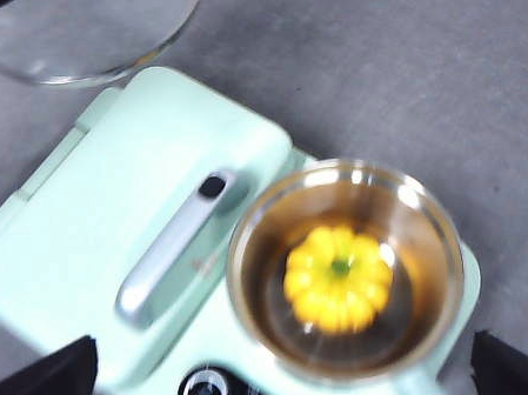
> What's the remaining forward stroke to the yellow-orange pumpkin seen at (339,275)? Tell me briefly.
Approx. 9 inches.
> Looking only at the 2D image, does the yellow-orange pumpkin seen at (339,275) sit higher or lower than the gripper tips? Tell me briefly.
In the 2D image, the yellow-orange pumpkin seen at (339,275) appears higher than the gripper tips.
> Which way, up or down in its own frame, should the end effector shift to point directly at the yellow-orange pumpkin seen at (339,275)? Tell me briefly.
The gripper should go down.
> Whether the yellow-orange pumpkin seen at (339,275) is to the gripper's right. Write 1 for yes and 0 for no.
1
